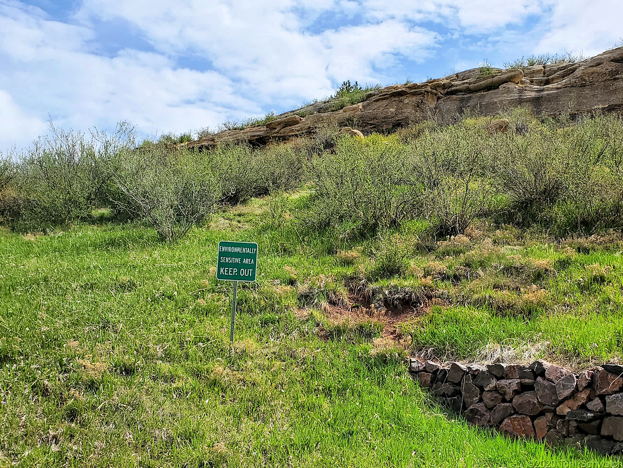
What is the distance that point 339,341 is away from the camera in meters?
5.04

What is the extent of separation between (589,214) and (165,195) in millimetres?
9283

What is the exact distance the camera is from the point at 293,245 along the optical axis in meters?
8.21

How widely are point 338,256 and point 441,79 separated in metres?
18.8

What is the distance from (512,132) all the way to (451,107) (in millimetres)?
10520

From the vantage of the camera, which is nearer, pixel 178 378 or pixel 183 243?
pixel 178 378

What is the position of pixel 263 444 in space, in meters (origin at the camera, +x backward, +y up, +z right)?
(-3.41, -1.85, -0.42)

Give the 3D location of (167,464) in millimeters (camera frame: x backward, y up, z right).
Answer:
(-3143, -1870, -1168)

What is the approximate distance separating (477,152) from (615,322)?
576 cm

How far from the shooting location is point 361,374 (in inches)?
173

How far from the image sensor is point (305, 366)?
452 centimetres

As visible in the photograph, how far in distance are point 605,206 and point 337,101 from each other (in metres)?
19.5

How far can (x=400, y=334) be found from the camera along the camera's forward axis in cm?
500

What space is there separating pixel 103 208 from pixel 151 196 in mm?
6517

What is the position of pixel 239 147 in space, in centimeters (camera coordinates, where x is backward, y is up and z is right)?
(-1612, 361, -302)

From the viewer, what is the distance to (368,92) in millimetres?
24828

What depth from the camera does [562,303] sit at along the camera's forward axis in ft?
15.9

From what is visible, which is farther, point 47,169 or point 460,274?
point 47,169

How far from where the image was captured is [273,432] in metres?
3.58

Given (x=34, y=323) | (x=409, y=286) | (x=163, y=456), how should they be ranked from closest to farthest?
(x=163, y=456) < (x=34, y=323) < (x=409, y=286)

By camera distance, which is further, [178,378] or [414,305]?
[414,305]

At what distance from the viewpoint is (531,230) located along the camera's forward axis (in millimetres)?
7105

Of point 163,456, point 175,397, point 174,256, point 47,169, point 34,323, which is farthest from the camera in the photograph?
point 47,169
